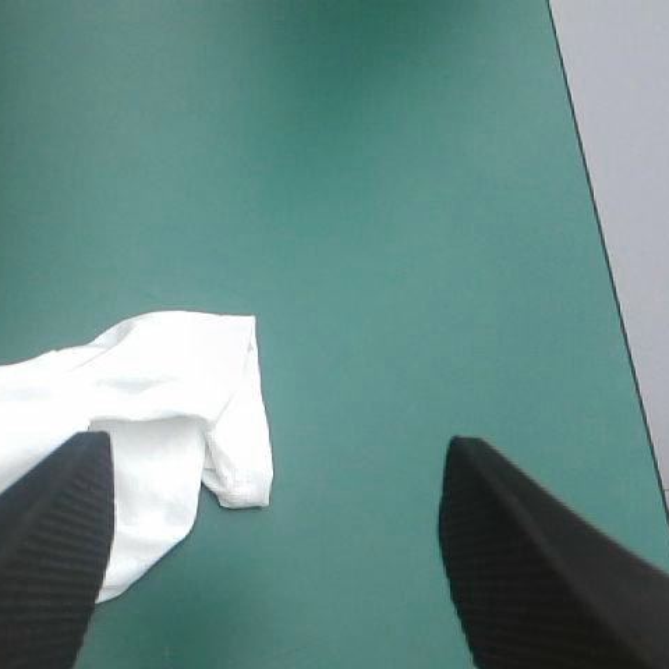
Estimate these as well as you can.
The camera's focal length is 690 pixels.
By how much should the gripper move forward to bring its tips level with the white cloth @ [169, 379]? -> 21.5 centimeters.
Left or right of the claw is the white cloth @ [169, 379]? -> Left.
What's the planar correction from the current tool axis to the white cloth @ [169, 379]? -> Left 5.5 centimeters / down 9.0 centimeters.
